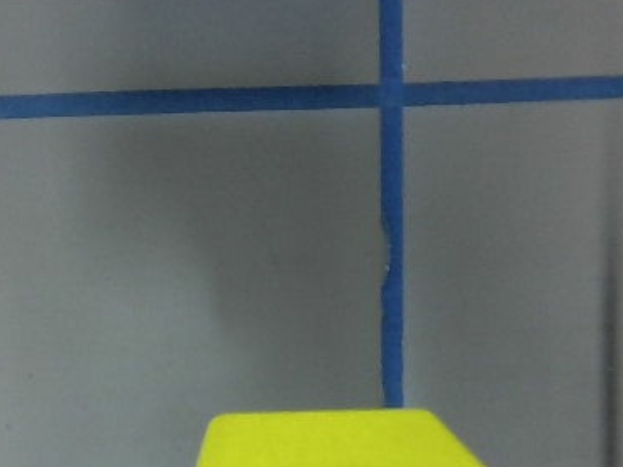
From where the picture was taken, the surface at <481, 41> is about 35.7 cm away.
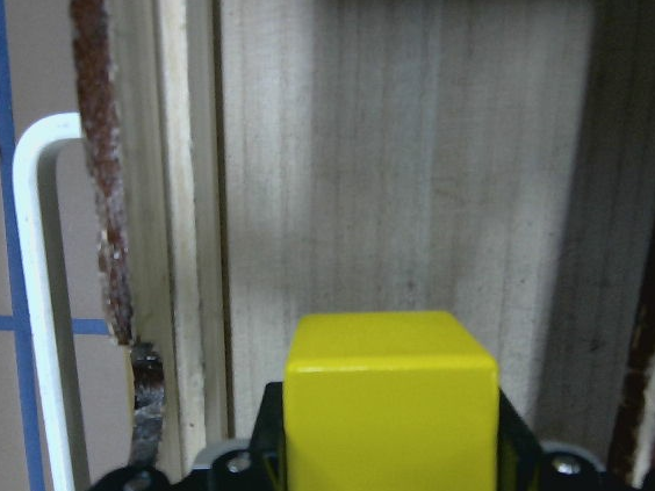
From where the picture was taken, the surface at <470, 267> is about 20.9 cm away.
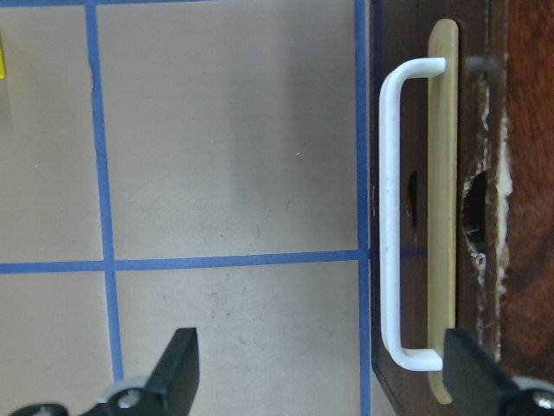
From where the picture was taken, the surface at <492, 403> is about 10.8 cm away.
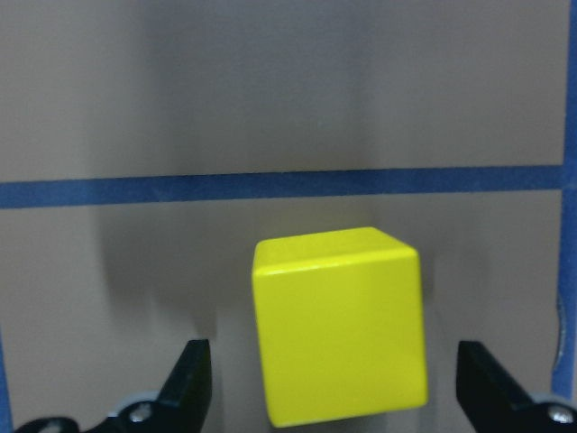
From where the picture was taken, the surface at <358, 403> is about 12.9 cm away.
